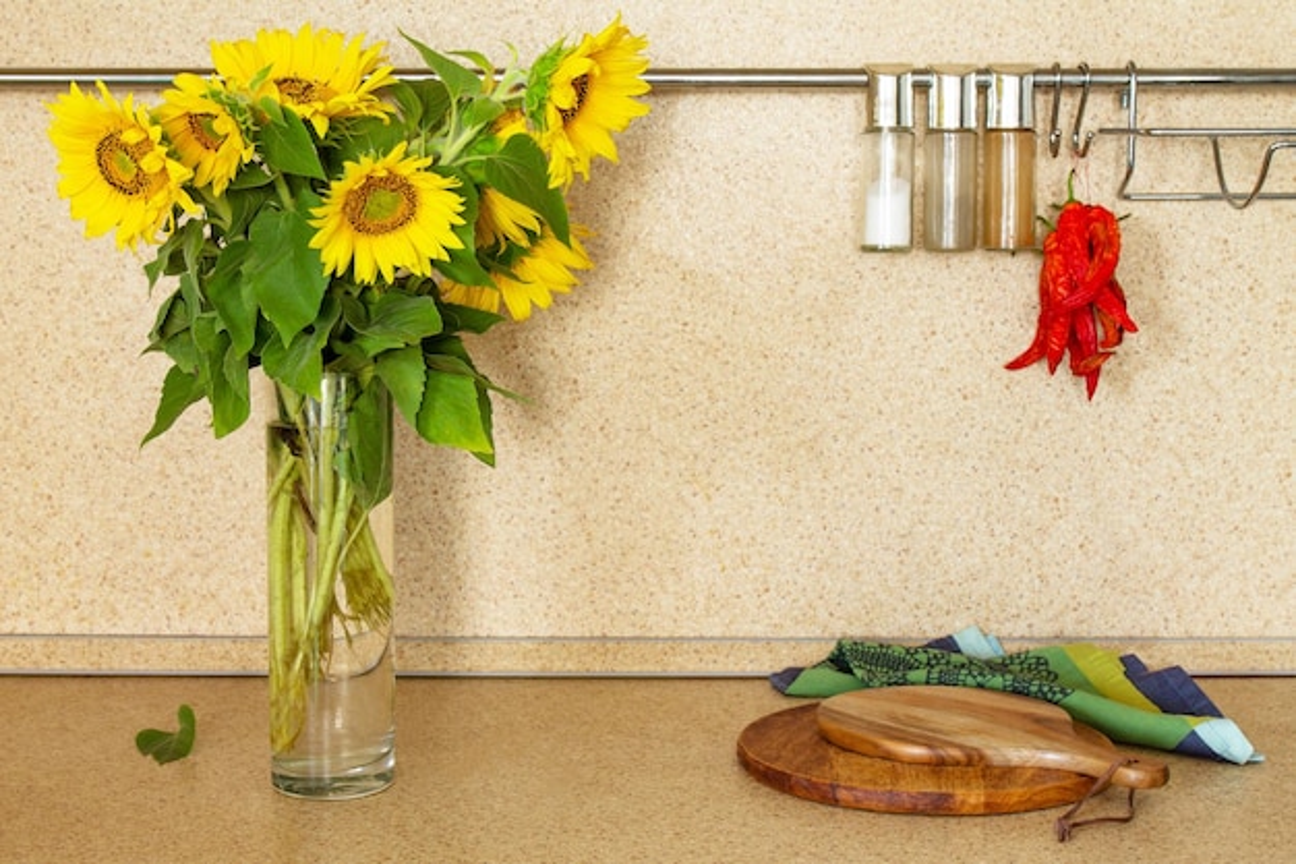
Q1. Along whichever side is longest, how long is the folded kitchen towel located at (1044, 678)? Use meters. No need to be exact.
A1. Estimated 0.37 meters.

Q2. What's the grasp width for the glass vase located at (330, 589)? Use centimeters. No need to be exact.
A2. About 8 centimeters, judging by the image.

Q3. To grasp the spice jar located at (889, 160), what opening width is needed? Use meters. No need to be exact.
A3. About 0.04 meters across.

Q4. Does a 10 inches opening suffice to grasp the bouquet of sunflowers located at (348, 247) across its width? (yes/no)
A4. no

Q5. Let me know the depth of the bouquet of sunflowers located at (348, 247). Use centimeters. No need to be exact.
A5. Depth: 165 centimeters.

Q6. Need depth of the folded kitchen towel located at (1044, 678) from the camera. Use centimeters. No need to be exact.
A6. About 187 centimeters from the camera.

